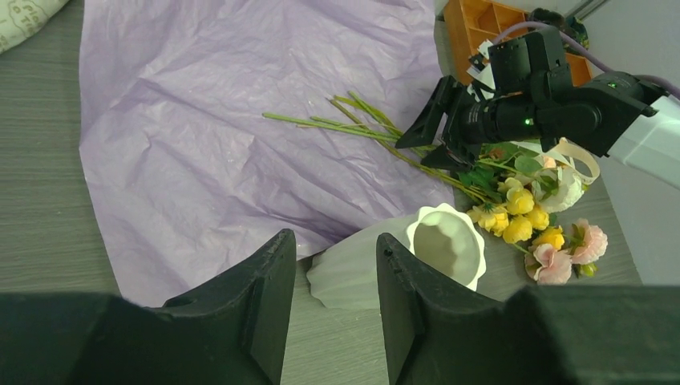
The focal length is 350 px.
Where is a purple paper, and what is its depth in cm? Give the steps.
Location: (208, 176)
Edge pixels: (80, 152), (388, 152)
Size in the image = 388 - 80 = 308 px
Real size: about 40.4 cm
Distance = focal length * real size / size in the image = 350 * 40.4 / 308 = 45.9 cm
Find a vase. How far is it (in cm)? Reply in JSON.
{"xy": [438, 234], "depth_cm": 28.5}
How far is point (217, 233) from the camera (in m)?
0.42
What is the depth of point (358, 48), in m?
0.58
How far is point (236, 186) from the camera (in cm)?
44.9
